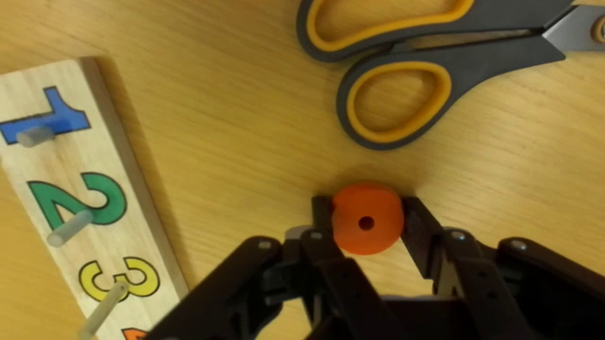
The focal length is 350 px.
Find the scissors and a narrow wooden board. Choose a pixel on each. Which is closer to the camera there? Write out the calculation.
Scissors: at (566, 26), depth ≈ 13.2 cm
Narrow wooden board: at (72, 175), depth ≈ 15.3 cm
Depths: 13.2 < 15.3
Closer to the camera: scissors
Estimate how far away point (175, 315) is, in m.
0.087
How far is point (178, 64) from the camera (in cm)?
14.7
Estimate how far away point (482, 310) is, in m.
0.081
